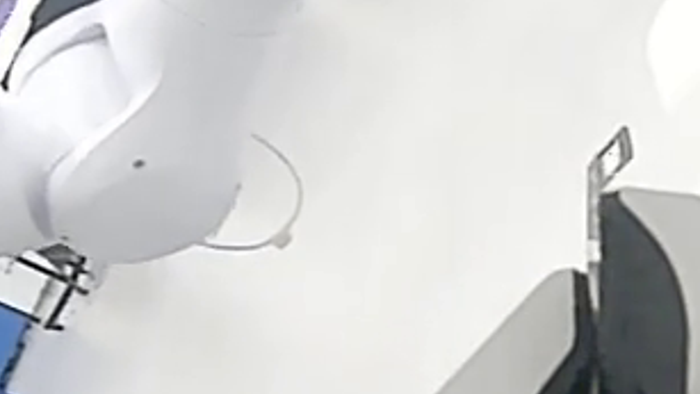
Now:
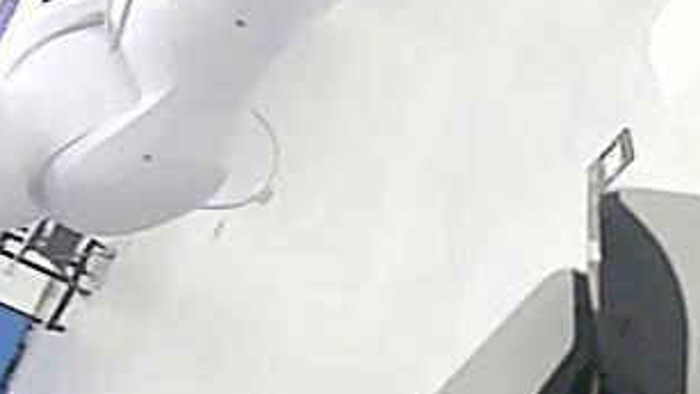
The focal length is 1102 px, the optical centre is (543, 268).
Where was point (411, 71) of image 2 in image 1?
[409, 69]
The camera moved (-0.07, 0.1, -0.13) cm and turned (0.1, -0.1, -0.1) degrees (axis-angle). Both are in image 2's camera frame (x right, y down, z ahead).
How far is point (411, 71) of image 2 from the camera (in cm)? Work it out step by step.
Same point in image 1: (409, 69)
Lens distortion: small
With the camera's turn undone = (409, 69) rotated by (-0.1, 0.1, 0.1) degrees = (411, 71)
Shift in x = 411 - 411 = 0 px, too small to triangulate
Depth by eye ≈ 389.0 cm
